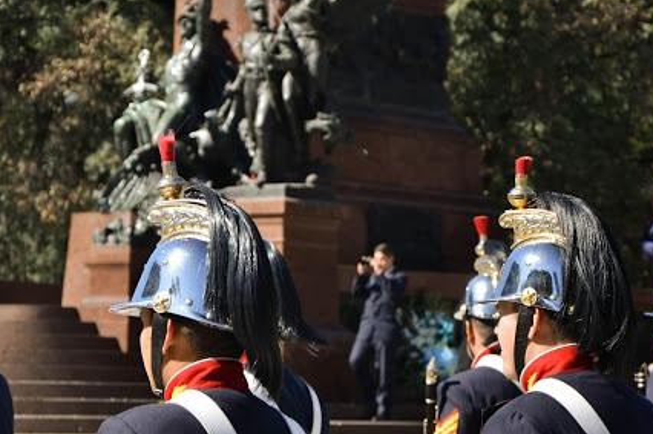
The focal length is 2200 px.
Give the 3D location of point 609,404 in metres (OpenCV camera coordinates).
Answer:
(0.69, 0.45, 5.35)

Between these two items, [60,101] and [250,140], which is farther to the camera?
[60,101]

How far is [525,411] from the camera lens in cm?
520

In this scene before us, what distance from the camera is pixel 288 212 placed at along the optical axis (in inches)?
781

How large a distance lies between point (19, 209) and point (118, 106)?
2213mm

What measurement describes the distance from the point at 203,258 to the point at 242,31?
18419mm

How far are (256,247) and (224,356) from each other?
248 millimetres

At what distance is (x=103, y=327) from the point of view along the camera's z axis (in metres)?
20.5

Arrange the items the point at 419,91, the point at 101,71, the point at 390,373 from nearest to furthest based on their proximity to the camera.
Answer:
1. the point at 390,373
2. the point at 419,91
3. the point at 101,71

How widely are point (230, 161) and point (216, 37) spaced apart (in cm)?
228

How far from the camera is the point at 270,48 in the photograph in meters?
20.6

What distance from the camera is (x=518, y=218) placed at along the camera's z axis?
566 centimetres

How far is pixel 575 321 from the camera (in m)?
5.46

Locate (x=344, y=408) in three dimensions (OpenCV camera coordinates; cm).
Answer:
(15, 162, 1862)

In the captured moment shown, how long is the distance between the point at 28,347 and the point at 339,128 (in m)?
3.69

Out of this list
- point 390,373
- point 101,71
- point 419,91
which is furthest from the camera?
point 101,71

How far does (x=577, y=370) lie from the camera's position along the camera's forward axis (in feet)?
17.7

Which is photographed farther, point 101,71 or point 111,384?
point 101,71

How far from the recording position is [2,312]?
19781mm

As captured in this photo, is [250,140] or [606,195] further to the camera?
[606,195]

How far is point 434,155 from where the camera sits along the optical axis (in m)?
24.4

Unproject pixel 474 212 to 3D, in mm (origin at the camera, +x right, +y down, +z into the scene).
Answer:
(1663, -52, 24727)

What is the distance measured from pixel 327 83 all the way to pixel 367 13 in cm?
163
